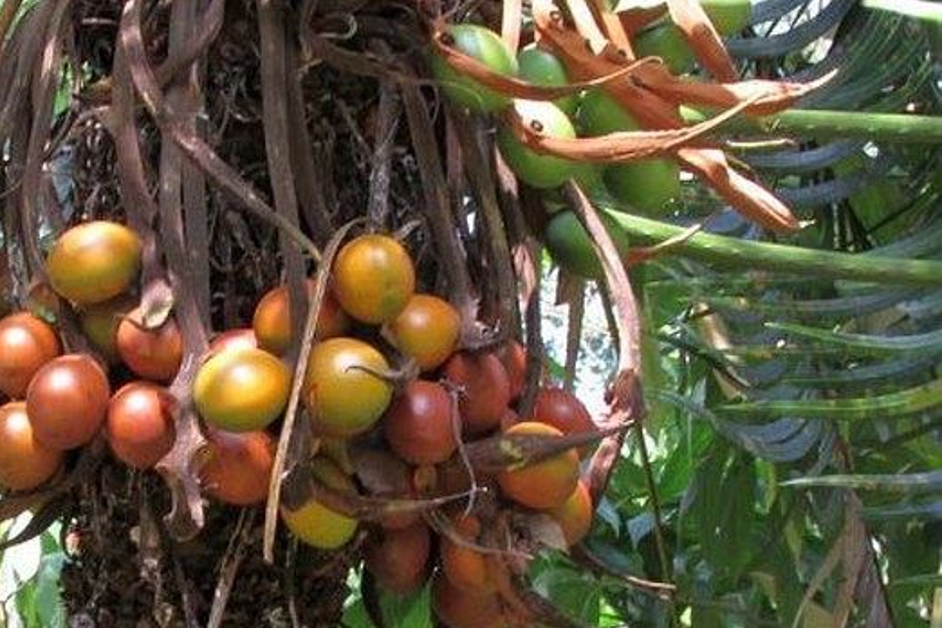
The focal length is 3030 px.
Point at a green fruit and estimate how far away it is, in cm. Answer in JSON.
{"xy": [486, 56], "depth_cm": 145.9}
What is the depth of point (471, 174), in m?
1.510
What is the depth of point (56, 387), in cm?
140.7
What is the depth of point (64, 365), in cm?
141.5
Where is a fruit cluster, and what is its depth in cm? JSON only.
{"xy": [242, 399], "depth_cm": 136.2}
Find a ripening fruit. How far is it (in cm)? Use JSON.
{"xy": [67, 401], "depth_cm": 140.4}
